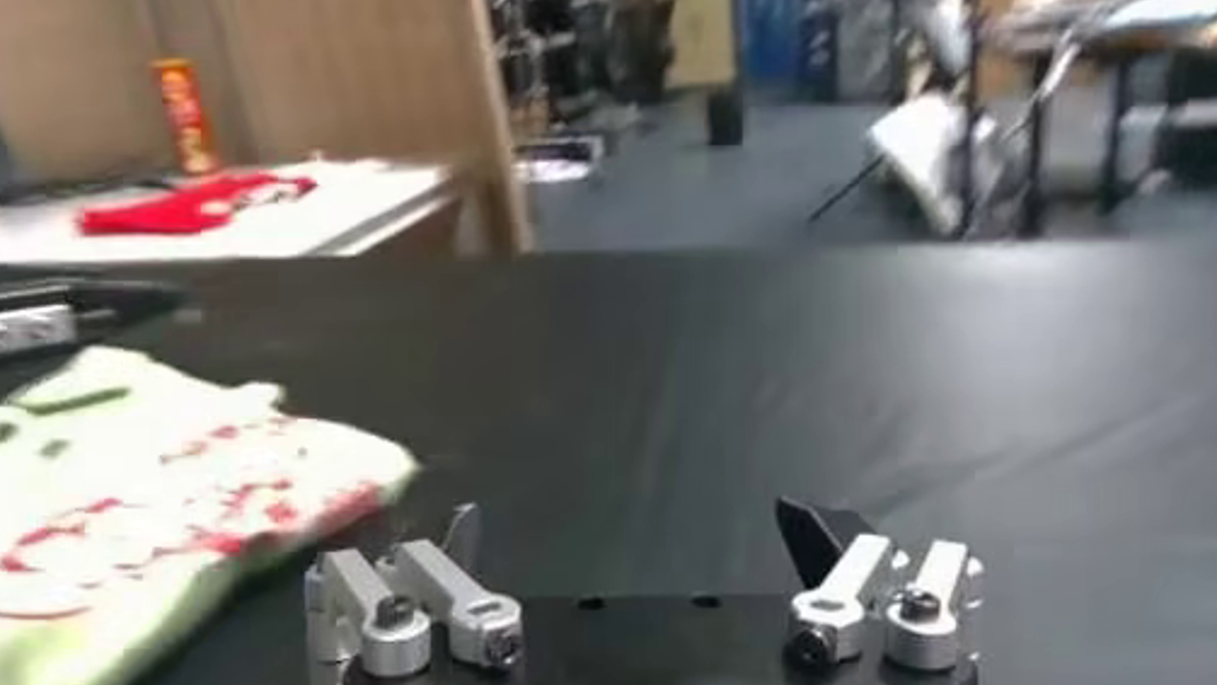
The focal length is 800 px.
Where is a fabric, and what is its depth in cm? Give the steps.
Pixel: (197, 209)
Edge pixels: (87, 234), (310, 179)
Span in pixels = √((310 - 87)² + (234 - 179)²) = 230 px
True span ≈ 29.7 cm
Depth = focal length · true span / span in pixels = 800 · 29.7 / 230 = 103.3 cm
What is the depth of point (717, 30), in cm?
711.4
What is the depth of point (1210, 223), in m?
2.730
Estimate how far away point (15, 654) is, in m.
0.257
